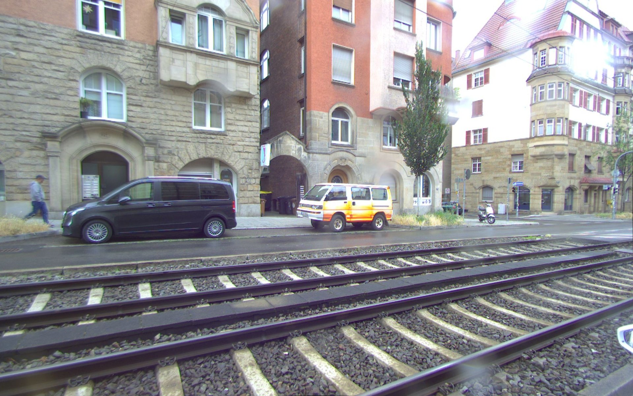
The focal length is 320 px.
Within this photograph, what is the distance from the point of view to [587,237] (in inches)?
503

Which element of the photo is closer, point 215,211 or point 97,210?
point 97,210

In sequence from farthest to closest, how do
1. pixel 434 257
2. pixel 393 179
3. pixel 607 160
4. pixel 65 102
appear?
pixel 607 160 → pixel 393 179 → pixel 65 102 → pixel 434 257

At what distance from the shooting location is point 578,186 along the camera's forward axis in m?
34.7

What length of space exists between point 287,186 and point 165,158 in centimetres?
785

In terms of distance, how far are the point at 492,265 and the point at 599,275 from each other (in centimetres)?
241

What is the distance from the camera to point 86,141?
12.7 metres

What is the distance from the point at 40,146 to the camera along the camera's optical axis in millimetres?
11994

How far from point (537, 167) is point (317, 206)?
1177 inches

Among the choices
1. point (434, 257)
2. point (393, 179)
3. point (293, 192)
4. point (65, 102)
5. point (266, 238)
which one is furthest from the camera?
point (393, 179)

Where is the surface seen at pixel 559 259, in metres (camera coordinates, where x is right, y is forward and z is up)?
(6.07, 8.19, -1.42)

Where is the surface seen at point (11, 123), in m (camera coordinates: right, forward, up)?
(-10.92, 11.53, 2.61)

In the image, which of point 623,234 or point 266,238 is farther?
point 623,234

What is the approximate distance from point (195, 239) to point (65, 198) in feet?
21.2

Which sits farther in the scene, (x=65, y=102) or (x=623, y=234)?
(x=623, y=234)

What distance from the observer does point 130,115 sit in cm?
1338

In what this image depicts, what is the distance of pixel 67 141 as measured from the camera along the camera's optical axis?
1235 cm

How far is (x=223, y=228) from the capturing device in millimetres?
12512

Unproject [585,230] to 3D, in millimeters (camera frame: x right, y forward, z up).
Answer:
(12222, 14909, -1346)

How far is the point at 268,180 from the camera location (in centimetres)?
2296

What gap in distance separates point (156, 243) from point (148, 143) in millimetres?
5833

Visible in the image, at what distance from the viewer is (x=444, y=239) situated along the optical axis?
35.3 ft

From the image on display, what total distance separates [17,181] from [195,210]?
7.14 m
